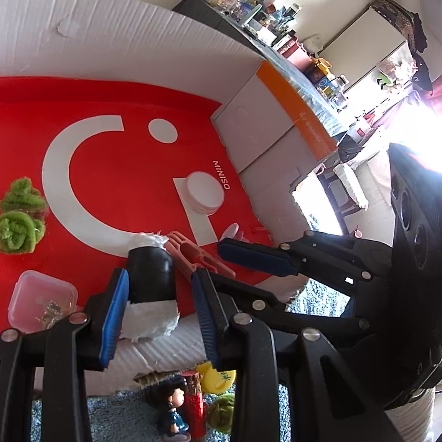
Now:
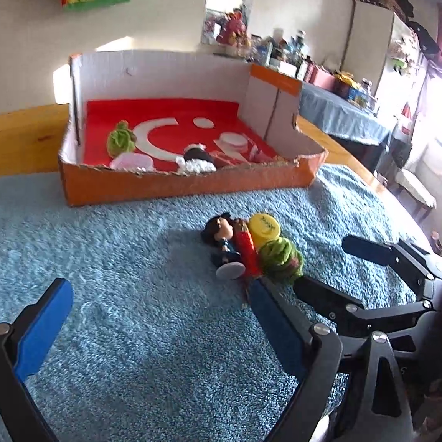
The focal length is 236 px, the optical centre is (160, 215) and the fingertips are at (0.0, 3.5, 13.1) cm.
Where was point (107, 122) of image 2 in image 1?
[11, 122]
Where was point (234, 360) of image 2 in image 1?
out of view
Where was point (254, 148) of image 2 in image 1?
[235, 234]
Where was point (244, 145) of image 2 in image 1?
[218, 207]
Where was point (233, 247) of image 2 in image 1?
[182, 417]
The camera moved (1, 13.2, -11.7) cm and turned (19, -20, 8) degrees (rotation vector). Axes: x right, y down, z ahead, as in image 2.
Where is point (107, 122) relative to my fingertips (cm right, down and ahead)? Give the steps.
Match in image 1: (11, 122)
Lens distortion: large, but it mostly cancels out here
Corrected for the turn = (11, 122) rotated by (-19, 20, -8) degrees = (109, 224)
Shift in y = 224 - 122 = 102 px
Pixels from centre = 224 - 215 = 9 px
Depth = (focal length * move down - pixels from centre * move ahead) / shift = (236 * 13.2 - 9 * (-11.7)) / 102 = (3115.2 - (-105.3)) / 102 = 3220.5 / 102 = 31.6 cm
Right of the camera ~ -7.7 cm
Down from the camera ~ -13.4 cm
From the fingertips = (right, down, depth) - fingertips = (-7.7, -13.4, 31.6) - (0.0, 3.5, 13.1) = (-7.7, -16.9, 18.5) cm
Is that point where the fingertips would close? no
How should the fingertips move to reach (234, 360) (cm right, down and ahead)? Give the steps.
Match in image 1: out of view, so can't triangulate
Estimated depth ~ 11.8 cm
Right of the camera ~ 4.4 cm
Down from the camera ~ 8.8 cm
From the fingertips = (right, down, depth) - fingertips = (4.4, 8.8, 11.8) - (0.0, 3.5, 13.1) = (4.4, 5.3, -1.3) cm
Is that point where the fingertips would close? no
